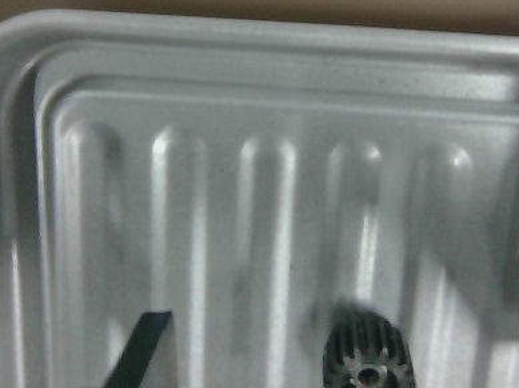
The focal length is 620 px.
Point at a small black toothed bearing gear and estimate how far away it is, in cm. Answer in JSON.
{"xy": [368, 372], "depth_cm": 14.6}
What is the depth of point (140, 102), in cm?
14.0
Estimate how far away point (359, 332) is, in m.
0.147
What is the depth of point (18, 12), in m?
0.138
